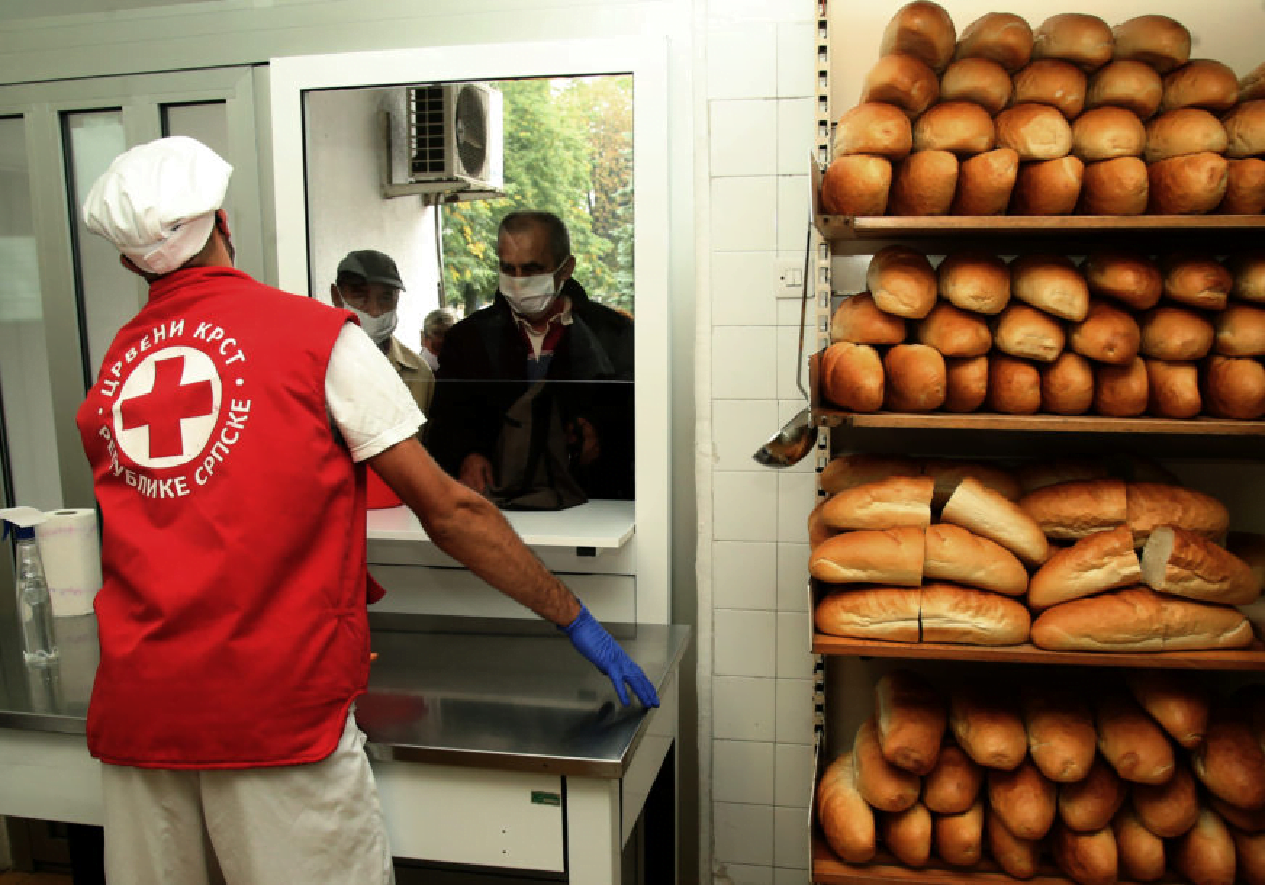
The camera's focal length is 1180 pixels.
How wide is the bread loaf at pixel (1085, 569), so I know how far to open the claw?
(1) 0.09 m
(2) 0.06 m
1
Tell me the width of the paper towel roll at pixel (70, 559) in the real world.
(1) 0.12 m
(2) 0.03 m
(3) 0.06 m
1
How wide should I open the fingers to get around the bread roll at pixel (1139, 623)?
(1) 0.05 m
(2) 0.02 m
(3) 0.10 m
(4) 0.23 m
3
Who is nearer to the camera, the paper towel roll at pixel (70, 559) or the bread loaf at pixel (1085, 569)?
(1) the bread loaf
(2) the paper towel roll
1
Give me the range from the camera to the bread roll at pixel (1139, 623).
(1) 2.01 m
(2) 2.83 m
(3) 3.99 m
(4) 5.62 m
1
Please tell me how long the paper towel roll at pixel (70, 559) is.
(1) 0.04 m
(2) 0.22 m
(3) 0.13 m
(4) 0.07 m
2
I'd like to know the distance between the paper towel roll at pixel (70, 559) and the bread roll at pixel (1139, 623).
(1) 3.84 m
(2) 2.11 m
2
